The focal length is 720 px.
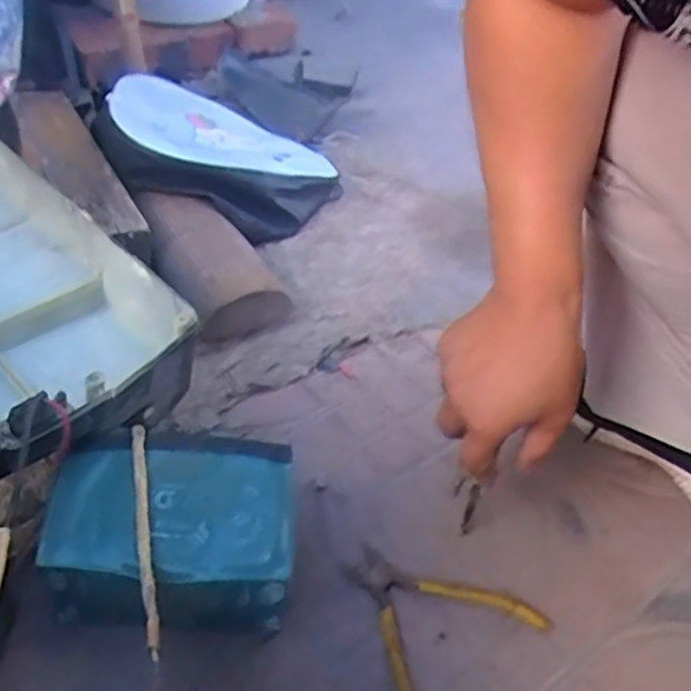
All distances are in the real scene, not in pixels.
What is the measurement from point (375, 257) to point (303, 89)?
42.6 centimetres

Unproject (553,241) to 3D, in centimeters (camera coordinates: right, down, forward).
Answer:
(12.2, -6.1, 43.0)

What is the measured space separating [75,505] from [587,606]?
390mm

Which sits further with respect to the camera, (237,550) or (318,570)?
(318,570)

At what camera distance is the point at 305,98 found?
1092 mm

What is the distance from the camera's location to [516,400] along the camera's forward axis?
450mm

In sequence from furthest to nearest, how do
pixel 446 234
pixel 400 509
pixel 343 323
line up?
pixel 446 234, pixel 343 323, pixel 400 509

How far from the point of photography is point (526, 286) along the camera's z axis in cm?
44.4

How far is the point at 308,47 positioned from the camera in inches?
49.77

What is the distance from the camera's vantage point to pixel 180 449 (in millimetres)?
497

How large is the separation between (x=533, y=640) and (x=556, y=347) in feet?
0.777

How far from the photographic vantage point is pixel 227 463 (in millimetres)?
489

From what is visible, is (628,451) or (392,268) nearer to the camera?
(628,451)

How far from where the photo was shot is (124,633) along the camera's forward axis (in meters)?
0.489

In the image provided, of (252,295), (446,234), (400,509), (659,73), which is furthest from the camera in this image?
(446,234)

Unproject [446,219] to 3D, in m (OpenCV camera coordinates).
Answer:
(0.124, -0.155, 0.896)

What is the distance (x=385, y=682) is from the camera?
500mm

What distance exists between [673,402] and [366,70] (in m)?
0.817

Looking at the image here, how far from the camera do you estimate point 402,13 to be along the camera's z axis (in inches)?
56.46

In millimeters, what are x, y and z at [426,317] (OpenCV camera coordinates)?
(89, -31, 807)

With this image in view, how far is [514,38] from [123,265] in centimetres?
33.9

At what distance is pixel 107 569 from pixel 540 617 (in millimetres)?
322

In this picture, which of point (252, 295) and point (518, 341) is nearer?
point (518, 341)
